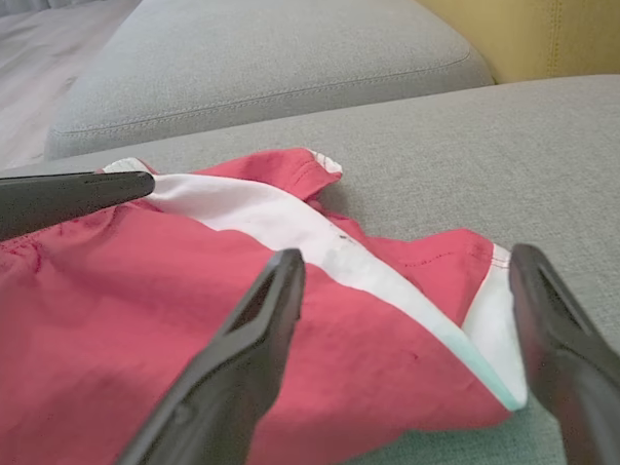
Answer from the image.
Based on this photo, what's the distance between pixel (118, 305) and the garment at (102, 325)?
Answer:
1.0 cm
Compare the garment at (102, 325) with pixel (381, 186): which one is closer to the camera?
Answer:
The garment at (102, 325)
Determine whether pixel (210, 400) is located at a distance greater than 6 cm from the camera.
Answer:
Yes
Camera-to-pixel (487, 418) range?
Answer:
15.2 cm
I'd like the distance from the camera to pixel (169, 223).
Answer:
22.2 cm
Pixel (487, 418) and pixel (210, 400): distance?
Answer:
10.8 cm
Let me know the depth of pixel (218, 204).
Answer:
23.4 cm
